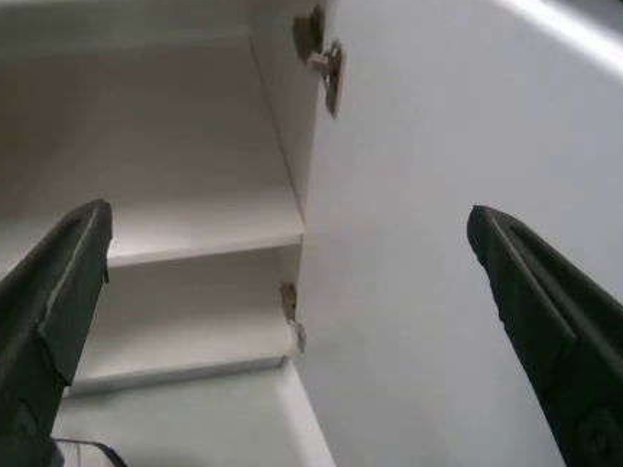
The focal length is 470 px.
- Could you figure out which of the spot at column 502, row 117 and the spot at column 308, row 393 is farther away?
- the spot at column 308, row 393
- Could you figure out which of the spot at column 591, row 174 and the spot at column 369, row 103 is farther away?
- the spot at column 369, row 103
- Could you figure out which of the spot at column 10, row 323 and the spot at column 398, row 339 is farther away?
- the spot at column 398, row 339
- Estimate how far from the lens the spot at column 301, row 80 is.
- around 47.3 cm
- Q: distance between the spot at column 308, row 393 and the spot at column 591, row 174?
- around 58.5 cm
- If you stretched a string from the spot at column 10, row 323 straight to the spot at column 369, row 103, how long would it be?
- around 29.1 cm
